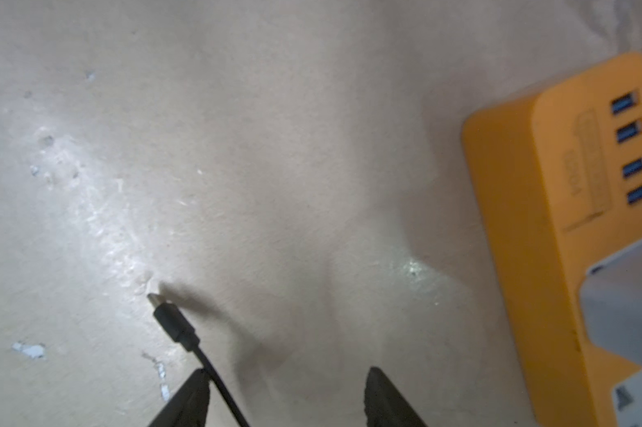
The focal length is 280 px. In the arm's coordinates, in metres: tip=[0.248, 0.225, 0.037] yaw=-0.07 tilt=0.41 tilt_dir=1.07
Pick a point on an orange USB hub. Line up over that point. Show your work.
Orange USB hub: pixel (563, 150)
Where the gripper would land: (278, 348)
Offset right in the picture ≈ 0.096 m
Offset up in the picture ≈ 0.077 m
Picture right, in the arm's axes = (cos(yaw), sin(yaw)) = (cos(-0.07), sin(-0.07)) = (0.998, -0.070)
Picture up, in the arm's axes = (-sin(yaw), cos(yaw)) = (0.070, 0.998)
Move = offset right × picture right + offset up × picture up = 0.096 × (0.998, -0.070) + 0.077 × (0.070, 0.998) = (0.101, 0.070) m
New position = tip + move = (0.248, 0.225) + (0.101, 0.070) = (0.349, 0.295) m
Distance to move = √(0.101² + 0.070²) = 0.123 m
Lined up already (within 0.02 m)? 0.123 ≥ 0.02, so no
